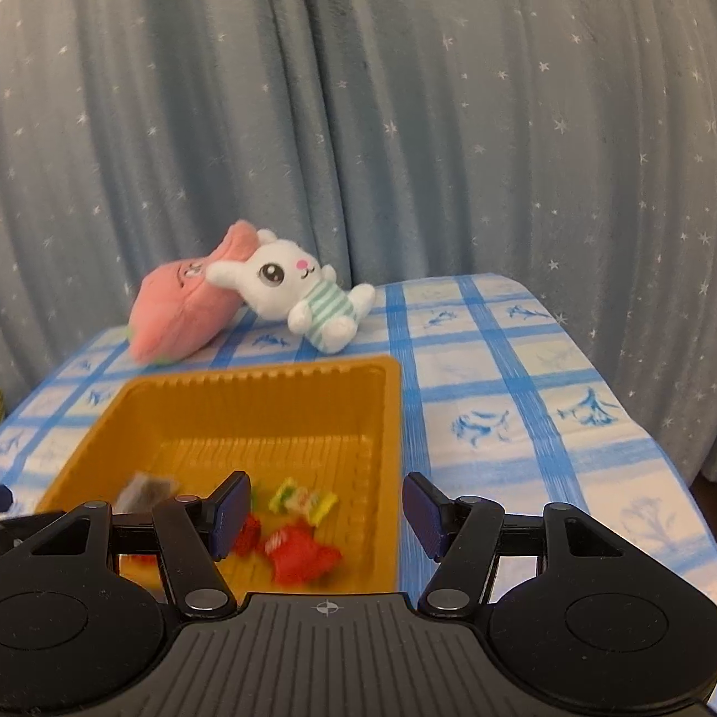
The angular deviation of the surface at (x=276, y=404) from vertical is 11°.
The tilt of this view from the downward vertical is 60°.
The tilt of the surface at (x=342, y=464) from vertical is 87°.
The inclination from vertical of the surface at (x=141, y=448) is 14°.
